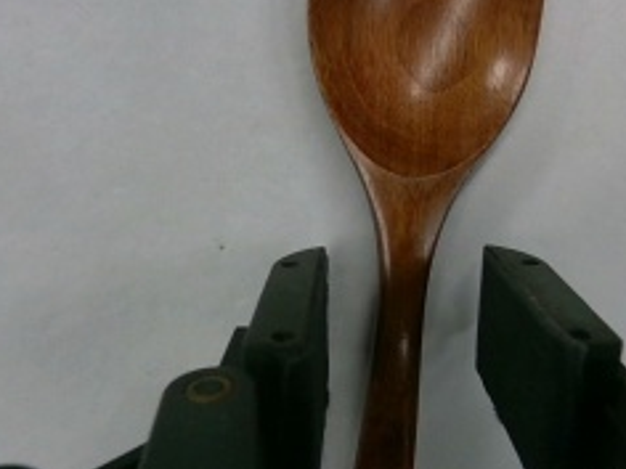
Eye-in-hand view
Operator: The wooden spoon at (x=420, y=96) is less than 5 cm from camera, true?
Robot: no
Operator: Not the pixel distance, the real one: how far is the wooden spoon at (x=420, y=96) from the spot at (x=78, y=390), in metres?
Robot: approximately 0.086 m
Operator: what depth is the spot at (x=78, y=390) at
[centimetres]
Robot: approximately 11.6 cm
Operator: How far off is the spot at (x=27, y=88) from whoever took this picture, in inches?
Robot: approximately 4.4 in
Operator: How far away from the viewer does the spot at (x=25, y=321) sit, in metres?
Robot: approximately 0.115 m
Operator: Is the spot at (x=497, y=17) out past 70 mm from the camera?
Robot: yes
